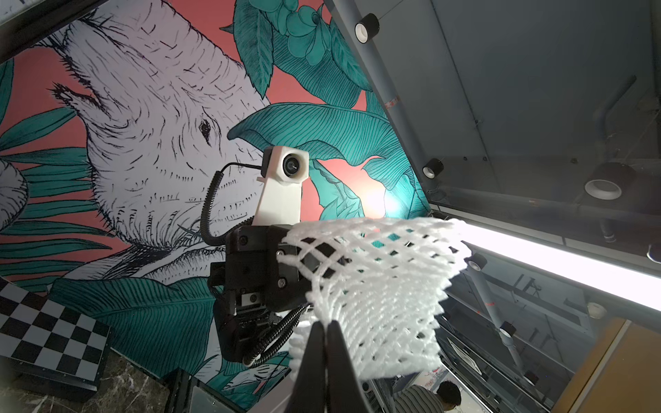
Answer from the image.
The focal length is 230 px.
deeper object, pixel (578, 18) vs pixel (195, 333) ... pixel (578, 18)
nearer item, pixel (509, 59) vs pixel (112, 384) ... pixel (112, 384)
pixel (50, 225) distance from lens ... 514 millimeters
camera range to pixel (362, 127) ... 731 millimeters
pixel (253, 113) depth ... 624 millimeters
